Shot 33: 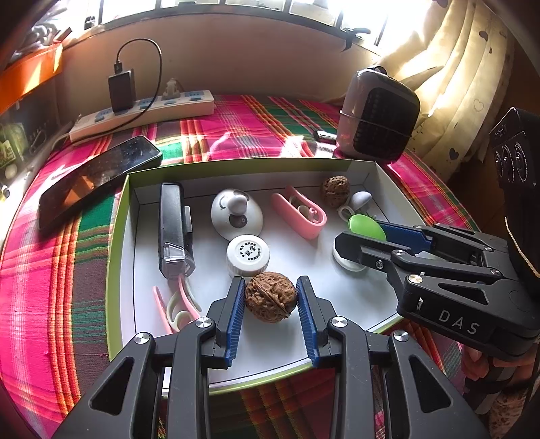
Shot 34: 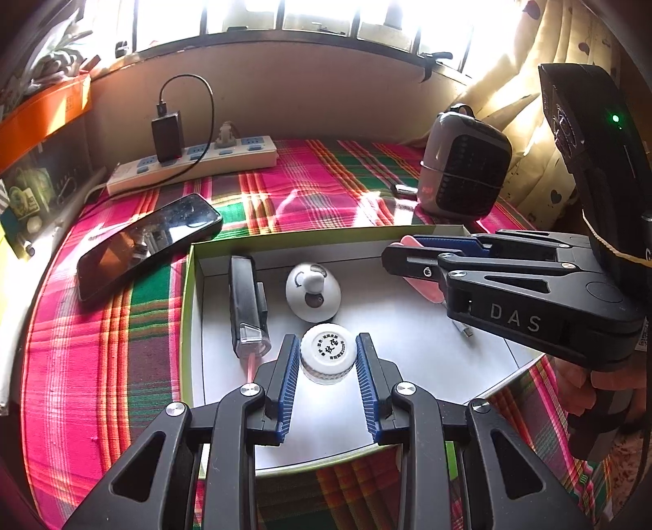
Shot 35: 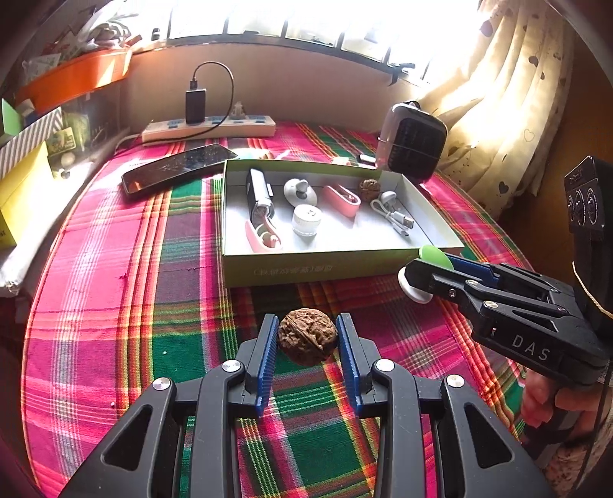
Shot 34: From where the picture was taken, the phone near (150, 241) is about 187 millimeters away.
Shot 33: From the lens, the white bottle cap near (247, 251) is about 125 millimeters away.
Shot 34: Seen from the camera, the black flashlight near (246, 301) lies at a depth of 142 millimeters.
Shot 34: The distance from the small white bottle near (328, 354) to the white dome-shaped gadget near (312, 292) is 57 millimeters.
